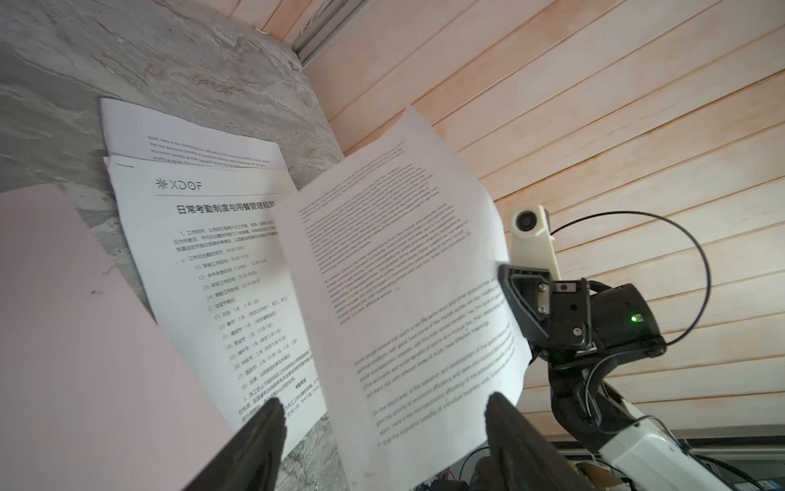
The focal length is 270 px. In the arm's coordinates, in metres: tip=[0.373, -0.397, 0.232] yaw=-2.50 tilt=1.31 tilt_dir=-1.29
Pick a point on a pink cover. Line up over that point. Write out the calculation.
Pink cover: pixel (110, 420)
Where the gripper would land: (143, 451)
Error right in the image: about -0.026 m
Error up in the image: about 0.015 m
Image right, in the arm's axes = (cos(yaw), sin(yaw)) = (cos(-2.50), sin(-2.50)) = (-0.801, -0.598)
Image up, in the arm's axes = (-sin(yaw), cos(yaw)) = (0.598, -0.801)
Move = error right * image right + error up * image up = -0.026 * (-0.801, -0.598) + 0.015 * (0.598, -0.801) = (0.030, 0.004) m
New position = tip + move = (0.373, -0.397) + (0.030, 0.004) = (0.403, -0.393) m
Length of the move = sqrt(0.030^2 + 0.004^2) = 0.030 m
Lined up before moving (within 0.02 m)? 0.030 >= 0.02, so no
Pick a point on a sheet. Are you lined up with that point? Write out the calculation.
Sheet: pixel (391, 229)
Where the gripper would land: (143, 451)
Error right in the image: about 0.067 m
Error up in the image: about 0.151 m
Image right, in the arm's axes = (cos(yaw), sin(yaw)) = (cos(-2.50), sin(-2.50)) = (-0.801, -0.598)
Image up, in the arm's axes = (-sin(yaw), cos(yaw)) = (0.598, -0.801)
Move = error right * image right + error up * image up = 0.067 * (-0.801, -0.598) + 0.151 * (0.598, -0.801) = (0.037, -0.161) m
New position = tip + move = (0.373, -0.397) + (0.037, -0.161) = (0.410, -0.558) m
Length of the move = sqrt(0.037^2 + (-0.161)^2) = 0.165 m
Lined up (within 0.02 m)? 0.165 >= 0.02, so no
